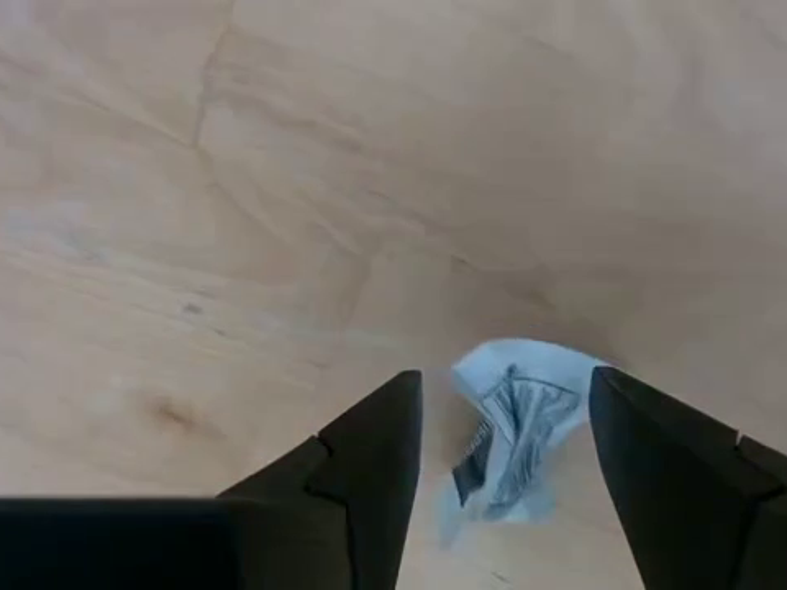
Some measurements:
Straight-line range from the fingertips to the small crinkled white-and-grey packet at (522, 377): 1.2 centimeters.
